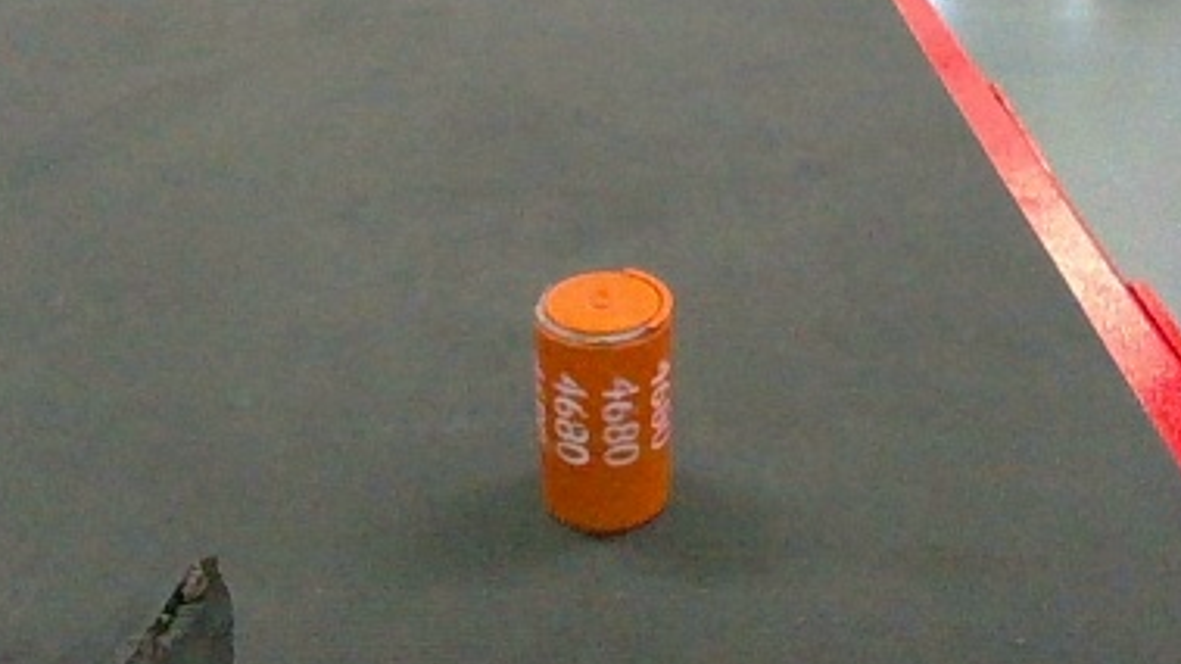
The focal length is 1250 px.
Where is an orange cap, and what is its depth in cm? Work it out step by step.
Pixel: (602, 397)
Edges: (604, 272), (604, 534)
Apparent size = 534 - 272 = 262 px
True size: about 8.8 cm
Depth = focal length * true size / apparent size = 1250 * 8.8 / 262 = 42.0 cm
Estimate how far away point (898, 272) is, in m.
0.59
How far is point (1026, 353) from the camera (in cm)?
52.3
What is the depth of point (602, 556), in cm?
41.0
